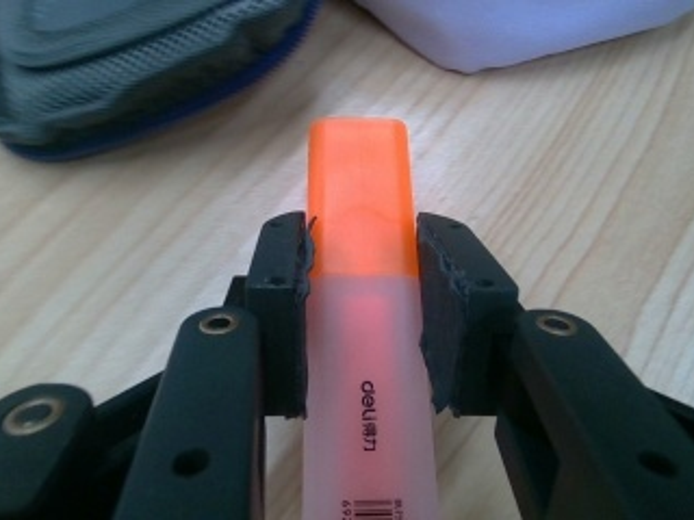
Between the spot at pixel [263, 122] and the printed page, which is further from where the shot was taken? no printed page visible
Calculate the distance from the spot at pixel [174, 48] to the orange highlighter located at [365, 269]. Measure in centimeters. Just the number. 7.3
